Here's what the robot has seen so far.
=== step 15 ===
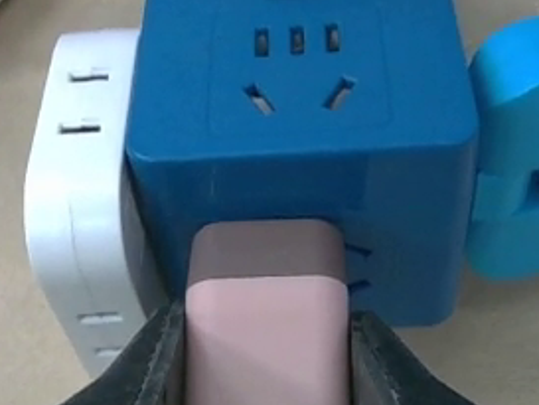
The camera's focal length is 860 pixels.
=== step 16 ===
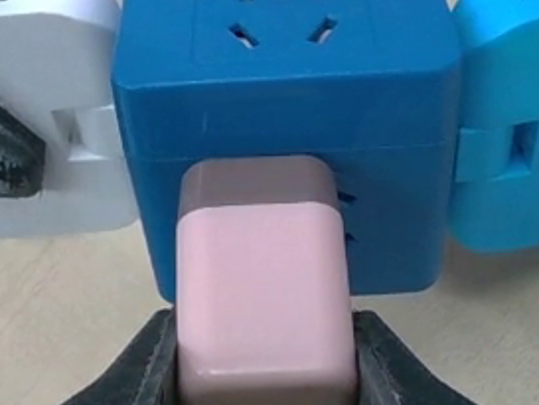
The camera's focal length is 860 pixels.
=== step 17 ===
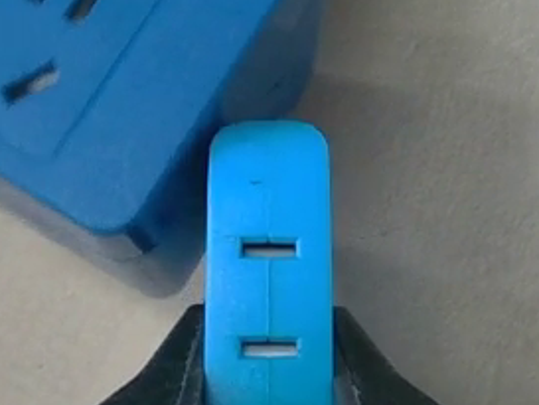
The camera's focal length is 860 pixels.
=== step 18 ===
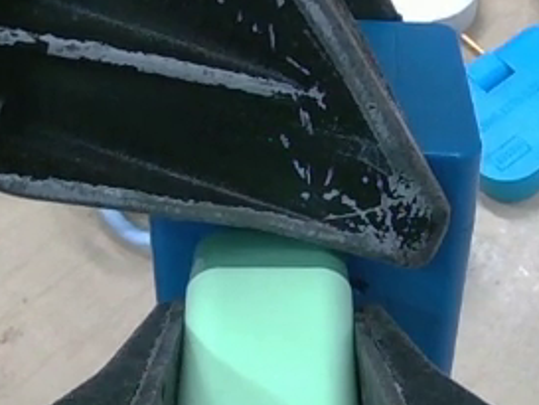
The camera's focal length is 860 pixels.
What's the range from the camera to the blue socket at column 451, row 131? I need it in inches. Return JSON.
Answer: {"estimate_in": 5.5}
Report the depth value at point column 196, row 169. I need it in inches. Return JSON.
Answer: {"estimate_in": 5.3}
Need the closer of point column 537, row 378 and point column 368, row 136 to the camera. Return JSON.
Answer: {"estimate": "point column 368, row 136"}
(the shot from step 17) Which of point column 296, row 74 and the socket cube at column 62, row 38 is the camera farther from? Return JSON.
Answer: {"estimate": "point column 296, row 74"}
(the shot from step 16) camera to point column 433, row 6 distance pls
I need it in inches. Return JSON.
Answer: {"estimate_in": 5.8}
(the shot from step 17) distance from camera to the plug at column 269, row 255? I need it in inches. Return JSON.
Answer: {"estimate_in": 4.4}
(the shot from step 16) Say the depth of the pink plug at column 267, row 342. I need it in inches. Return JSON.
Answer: {"estimate_in": 4.7}
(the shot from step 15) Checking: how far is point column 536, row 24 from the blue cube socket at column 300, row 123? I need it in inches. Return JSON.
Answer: {"estimate_in": 1.9}
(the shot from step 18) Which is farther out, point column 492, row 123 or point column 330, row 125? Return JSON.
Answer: {"estimate": "point column 492, row 123"}
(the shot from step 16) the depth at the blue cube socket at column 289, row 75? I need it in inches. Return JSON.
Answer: {"estimate_in": 5.3}
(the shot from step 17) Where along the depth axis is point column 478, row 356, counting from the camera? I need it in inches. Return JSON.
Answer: {"estimate_in": 6.4}
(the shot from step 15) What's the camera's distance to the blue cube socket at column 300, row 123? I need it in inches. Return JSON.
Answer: {"estimate_in": 5.6}
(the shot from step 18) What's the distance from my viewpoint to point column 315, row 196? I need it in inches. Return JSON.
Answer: {"estimate_in": 5.3}
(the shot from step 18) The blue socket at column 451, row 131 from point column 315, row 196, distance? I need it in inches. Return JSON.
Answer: {"estimate_in": 1.0}
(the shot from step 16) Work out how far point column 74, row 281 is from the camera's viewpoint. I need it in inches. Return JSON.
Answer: {"estimate_in": 12.4}
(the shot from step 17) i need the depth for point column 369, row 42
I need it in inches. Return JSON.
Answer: {"estimate_in": 7.1}
